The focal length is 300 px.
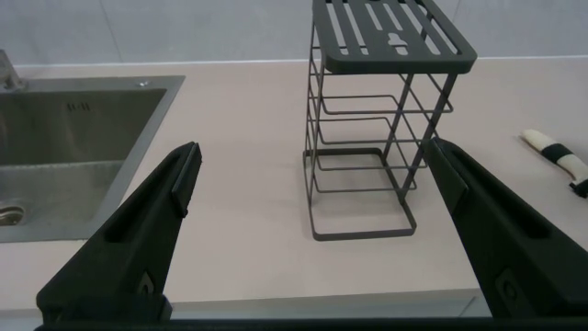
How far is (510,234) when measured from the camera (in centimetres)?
8.0

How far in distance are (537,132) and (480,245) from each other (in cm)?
52.9

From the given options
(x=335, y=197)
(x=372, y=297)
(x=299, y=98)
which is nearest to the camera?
(x=372, y=297)

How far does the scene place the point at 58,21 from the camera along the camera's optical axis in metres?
0.660

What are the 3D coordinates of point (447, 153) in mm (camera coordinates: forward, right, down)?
(115, 58, -7)

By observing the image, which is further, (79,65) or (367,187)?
(79,65)

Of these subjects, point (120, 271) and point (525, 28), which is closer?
point (120, 271)

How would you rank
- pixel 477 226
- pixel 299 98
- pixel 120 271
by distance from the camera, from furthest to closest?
pixel 299 98 → pixel 477 226 → pixel 120 271

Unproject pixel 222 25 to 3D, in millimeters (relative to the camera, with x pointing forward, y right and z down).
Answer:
(685, -164, -331)

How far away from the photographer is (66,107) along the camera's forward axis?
24.89 inches

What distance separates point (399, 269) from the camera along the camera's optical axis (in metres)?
0.324

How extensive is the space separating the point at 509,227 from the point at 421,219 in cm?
31.1

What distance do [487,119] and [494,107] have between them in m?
0.062

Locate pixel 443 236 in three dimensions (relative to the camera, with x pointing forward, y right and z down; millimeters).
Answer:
(355, 174, 77)

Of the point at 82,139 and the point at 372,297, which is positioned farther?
the point at 82,139

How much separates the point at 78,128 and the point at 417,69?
713mm

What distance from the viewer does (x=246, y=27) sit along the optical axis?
0.689 metres

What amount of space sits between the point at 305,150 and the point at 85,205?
47.9 centimetres

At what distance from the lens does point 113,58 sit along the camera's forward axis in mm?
716

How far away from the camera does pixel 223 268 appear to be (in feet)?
1.068

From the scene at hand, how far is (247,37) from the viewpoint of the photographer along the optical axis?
2.310ft

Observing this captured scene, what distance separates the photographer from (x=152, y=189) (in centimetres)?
10.0

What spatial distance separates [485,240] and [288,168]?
1.190 ft
